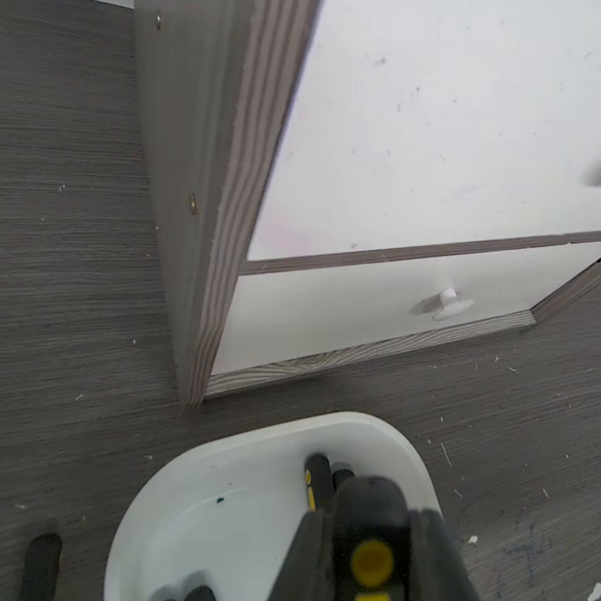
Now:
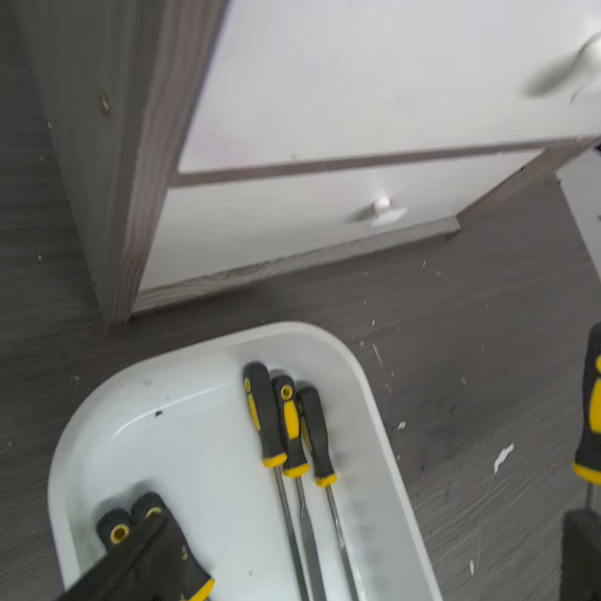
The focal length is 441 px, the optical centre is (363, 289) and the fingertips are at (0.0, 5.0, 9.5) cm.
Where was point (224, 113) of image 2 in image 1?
[289, 207]
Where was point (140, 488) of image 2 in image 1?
[194, 580]
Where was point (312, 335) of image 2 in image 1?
[374, 427]
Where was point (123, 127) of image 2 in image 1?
[204, 222]
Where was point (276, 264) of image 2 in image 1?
[343, 353]
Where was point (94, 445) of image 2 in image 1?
[156, 528]
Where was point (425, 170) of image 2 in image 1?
[491, 261]
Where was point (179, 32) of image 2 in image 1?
[247, 136]
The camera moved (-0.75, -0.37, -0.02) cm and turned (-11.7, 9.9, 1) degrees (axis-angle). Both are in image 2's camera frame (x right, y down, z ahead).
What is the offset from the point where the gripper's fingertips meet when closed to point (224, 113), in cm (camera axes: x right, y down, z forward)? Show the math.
Match in image 1: (289, 207)
Lens distortion: small
Corrected for the turn = (289, 207) rotated by (11.7, -9.9, -1) degrees = (197, 104)
Shift in x = 197 - 224 = -27 px
Pixels from centre = 197 - 363 = -166 px
Depth = (focal length * move right - pixels from centre * move ahead) / shift = (441 * (-0.75) - (-166) * (-0.02)) / (-27) = (-330.75 - 3.32) / (-27) = -334.07 / (-27) = 12.4 cm
Right of the camera ≈ -3.9 cm
Down from the camera ≈ -4.6 cm
From the fingertips = (right, down, depth) - fingertips = (-3.9, -4.6, 12.4) - (0.0, 5.0, 9.5) = (-3.9, -9.6, 2.9) cm
If I closed now, would that point be between the fingertips? no
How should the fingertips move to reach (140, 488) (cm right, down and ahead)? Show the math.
Match in image 1: (194, 580)
Lens distortion: small, but non-square pixels can throw off triangulation
Depth by eye ≈ 24.5 cm
Right of the camera ≈ -12.4 cm
Down from the camera ≈ 10.4 cm
From the fingertips = (right, down, depth) - fingertips = (-12.4, 10.4, 24.5) - (0.0, 5.0, 9.5) = (-12.4, 5.4, 15.0) cm
If I closed now, would that point be between the fingertips? no
